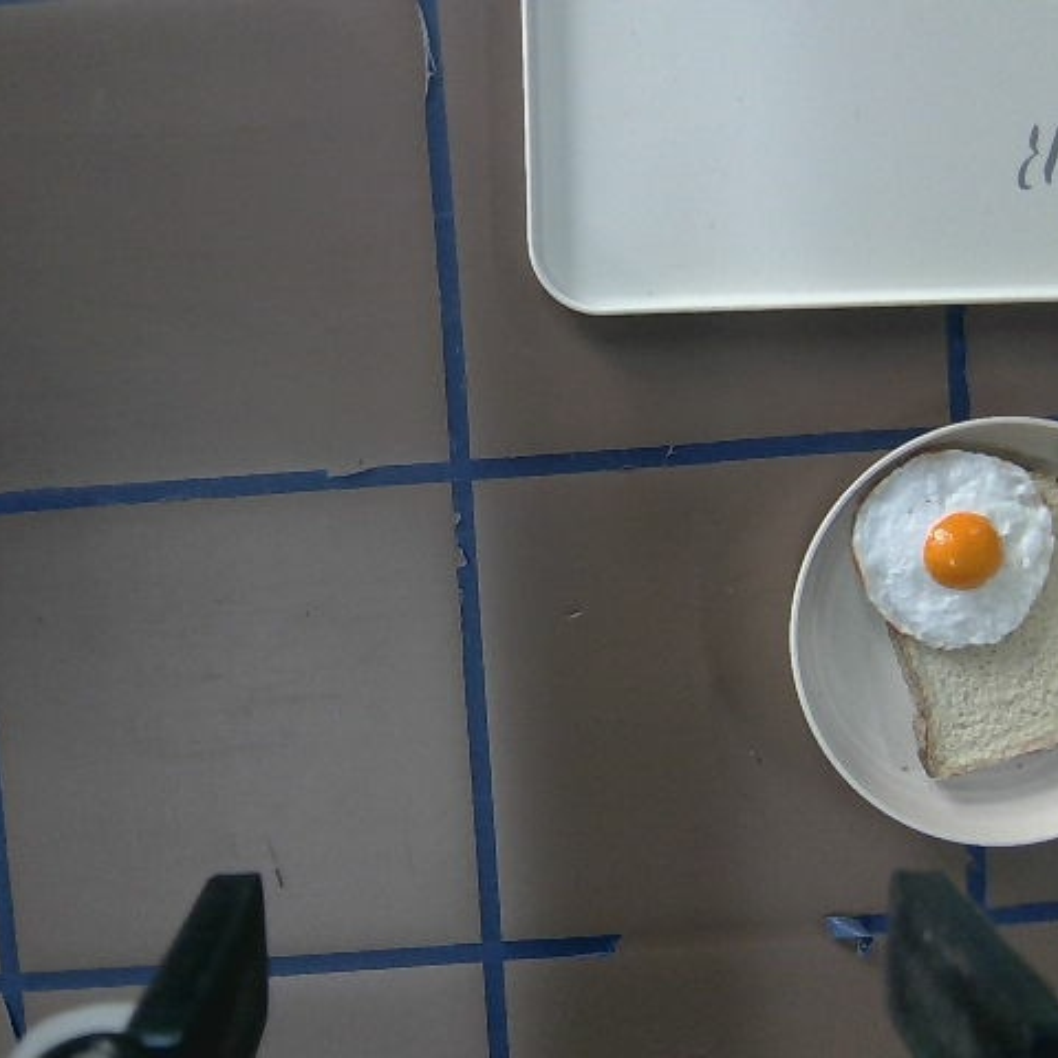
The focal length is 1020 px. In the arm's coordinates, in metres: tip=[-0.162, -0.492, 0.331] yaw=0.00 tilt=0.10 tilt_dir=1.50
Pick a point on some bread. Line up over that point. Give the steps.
Bread: at (1043, 688)
Where the gripper would land: (516, 640)
Error right in the image ~ 0.244 m
Error up in the image ~ -0.025 m
Image right, in the arm's axes = (cos(yaw), sin(yaw)) = (cos(0.00), sin(0.00)) = (1.000, 0.000)
Image up, in the arm's axes = (-sin(yaw), cos(yaw)) = (0.000, 1.000)
Move = error right * image right + error up * image up = 0.244 * (1.000, 0.000) + (-0.025) * (0.000, 1.000) = (0.244, -0.025) m
Target = tip + move = (-0.162, -0.492) + (0.244, -0.025) = (0.082, -0.517) m
Length of the move = sqrt(0.244**2 + (-0.025)**2) = 0.245 m
Lined up to begin with (within 0.02 m)? 0.245 >= 0.02, so no
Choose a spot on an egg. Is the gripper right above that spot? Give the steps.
Egg: at (955, 541)
Where the gripper would land: (516, 640)
Error right in the image ~ 0.195 m
Error up in the image ~ 0.045 m
Image right, in the arm's axes = (cos(yaw), sin(yaw)) = (cos(0.00), sin(0.00)) = (1.000, 0.000)
Image up, in the arm's axes = (-sin(yaw), cos(yaw)) = (0.000, 1.000)
Move = error right * image right + error up * image up = 0.195 * (1.000, 0.000) + 0.045 * (0.000, 1.000) = (0.195, 0.045) m
Target = tip + move = (-0.162, -0.492) + (0.195, 0.045) = (0.033, -0.447) m
Length of the move = sqrt(0.195**2 + 0.045**2) = 0.200 m
Lined up (within 0.02 m)? 0.200 >= 0.02, so no
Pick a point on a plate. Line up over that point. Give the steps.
Plate: at (1048, 794)
Where the gripper would land: (516, 640)
Error right in the image ~ 0.250 m
Error up in the image ~ -0.077 m
Image right, in the arm's axes = (cos(yaw), sin(yaw)) = (cos(0.00), sin(0.00)) = (1.000, 0.000)
Image up, in the arm's axes = (-sin(yaw), cos(yaw)) = (0.000, 1.000)
Move = error right * image right + error up * image up = 0.250 * (1.000, 0.000) + (-0.077) * (0.000, 1.000) = (0.250, -0.077) m
Target = tip + move = (-0.162, -0.492) + (0.250, -0.077) = (0.088, -0.569) m
Length of the move = sqrt(0.250**2 + (-0.077)**2) = 0.262 m
Lined up to begin with (within 0.02 m)? 0.262 >= 0.02, so no
